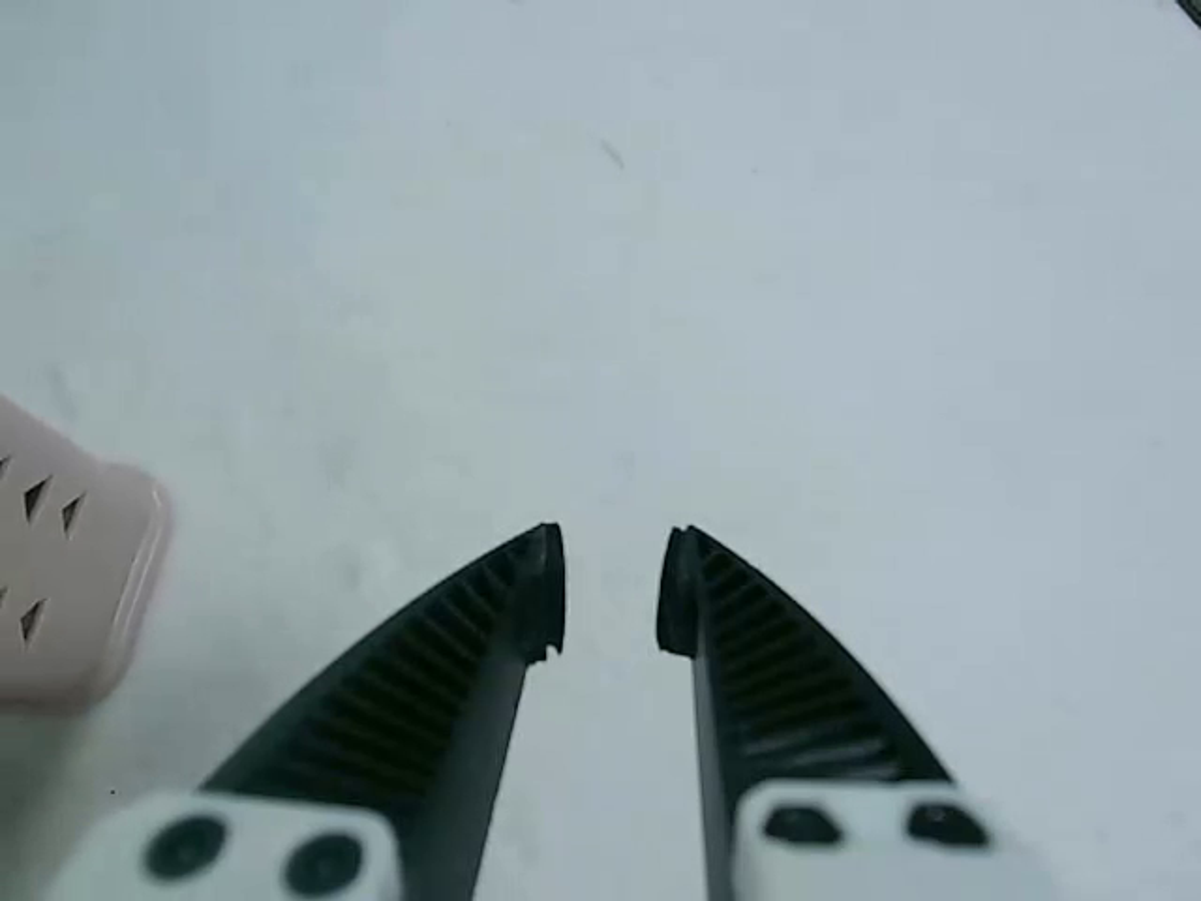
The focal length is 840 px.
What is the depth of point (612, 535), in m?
0.27
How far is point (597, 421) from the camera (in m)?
0.29
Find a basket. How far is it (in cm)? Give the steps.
Pixel: (66, 584)
Opposite edges: (86, 453), (86, 704)
Span in pixels = 704 - 453 = 251 px
Real span ≈ 7.1 cm
Depth = focal length × real span / span in pixels = 840 × 7.1 / 251 = 23.8 cm
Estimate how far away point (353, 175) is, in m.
0.31
